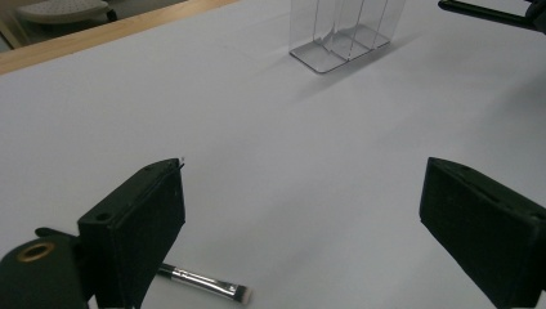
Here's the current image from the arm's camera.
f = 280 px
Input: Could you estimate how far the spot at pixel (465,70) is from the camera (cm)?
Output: Maybe 31.6 centimeters.
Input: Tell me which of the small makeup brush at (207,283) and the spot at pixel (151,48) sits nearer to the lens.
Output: The small makeup brush at (207,283), by the look of it.
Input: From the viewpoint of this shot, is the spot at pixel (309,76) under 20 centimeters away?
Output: no
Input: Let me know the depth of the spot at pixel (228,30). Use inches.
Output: Looks like 14.4 inches.
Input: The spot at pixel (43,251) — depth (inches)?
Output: Roughly 2.3 inches from the viewpoint.
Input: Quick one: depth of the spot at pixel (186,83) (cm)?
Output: Somewhere near 29.4 centimeters.
